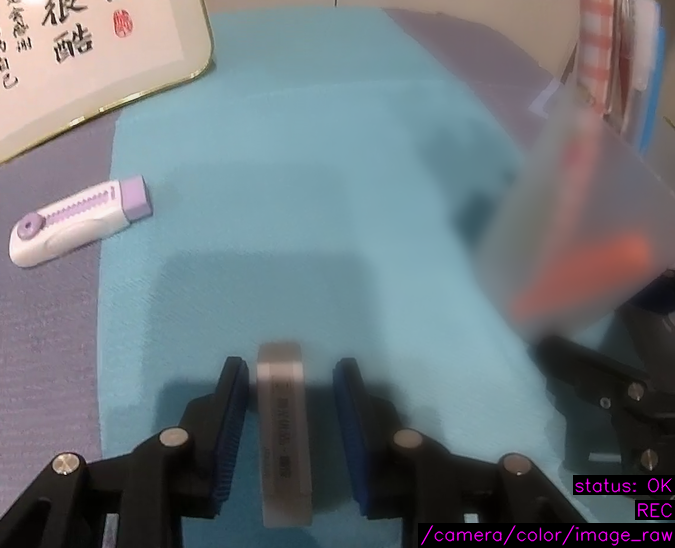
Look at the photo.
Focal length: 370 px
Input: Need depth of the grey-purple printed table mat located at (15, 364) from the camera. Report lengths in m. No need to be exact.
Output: I'd say 0.11 meters.
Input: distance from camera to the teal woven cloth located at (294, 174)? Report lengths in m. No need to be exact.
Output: That's 0.17 meters.
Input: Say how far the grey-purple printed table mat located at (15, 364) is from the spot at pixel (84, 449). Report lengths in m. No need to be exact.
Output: Approximately 0.05 meters.
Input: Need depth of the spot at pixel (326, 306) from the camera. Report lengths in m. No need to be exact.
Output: 0.14 meters or so.
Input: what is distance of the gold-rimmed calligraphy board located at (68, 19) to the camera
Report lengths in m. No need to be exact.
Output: Somewhere near 0.14 meters.
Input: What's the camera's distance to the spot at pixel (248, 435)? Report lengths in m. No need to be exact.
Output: 0.11 meters from the camera.
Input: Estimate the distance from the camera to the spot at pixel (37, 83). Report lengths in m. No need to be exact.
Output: Around 0.15 meters.
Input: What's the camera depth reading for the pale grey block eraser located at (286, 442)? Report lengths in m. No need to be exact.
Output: That's 0.10 meters.
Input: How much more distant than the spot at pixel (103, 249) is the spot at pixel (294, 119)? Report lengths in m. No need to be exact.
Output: The spot at pixel (294, 119) sits 0.06 meters further back.
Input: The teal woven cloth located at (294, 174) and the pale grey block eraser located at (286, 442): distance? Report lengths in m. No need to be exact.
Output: Just about 0.12 meters.
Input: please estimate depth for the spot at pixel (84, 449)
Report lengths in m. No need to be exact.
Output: The camera is 0.10 meters from the spot at pixel (84, 449).
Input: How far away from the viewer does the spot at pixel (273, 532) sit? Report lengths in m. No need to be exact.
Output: The spot at pixel (273, 532) sits about 0.09 meters away.
